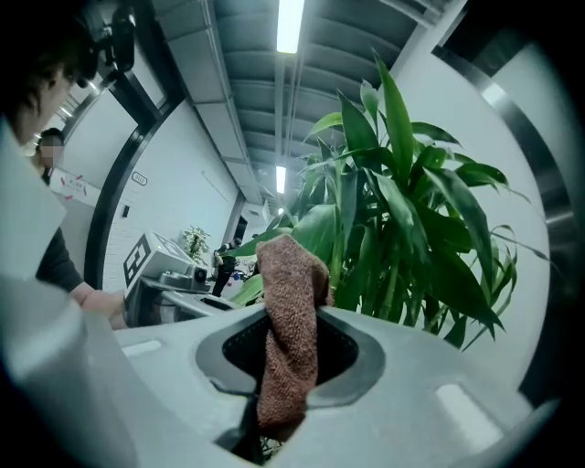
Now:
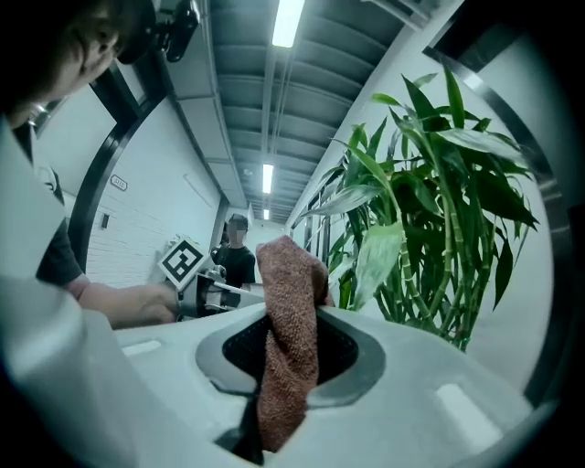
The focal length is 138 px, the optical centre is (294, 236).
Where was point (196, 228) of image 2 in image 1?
[212, 220]
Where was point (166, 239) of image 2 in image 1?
[181, 230]
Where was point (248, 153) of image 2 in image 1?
[263, 153]
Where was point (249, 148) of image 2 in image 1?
[264, 149]
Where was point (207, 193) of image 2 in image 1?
[224, 188]
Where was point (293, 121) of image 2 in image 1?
[306, 125]
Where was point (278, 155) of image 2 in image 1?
[291, 158]
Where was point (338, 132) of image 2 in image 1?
hidden
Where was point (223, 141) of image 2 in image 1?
[237, 143]
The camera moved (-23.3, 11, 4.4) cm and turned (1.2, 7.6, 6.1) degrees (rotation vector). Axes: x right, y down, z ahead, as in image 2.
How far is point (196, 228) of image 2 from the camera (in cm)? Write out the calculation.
Match in image 1: (212, 220)
Lens distortion: too large to triangulate
Depth ~ 289.8 cm
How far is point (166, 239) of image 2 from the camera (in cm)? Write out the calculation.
Match in image 1: (181, 230)
Lens distortion: too large to triangulate
Depth ~ 189.4 cm
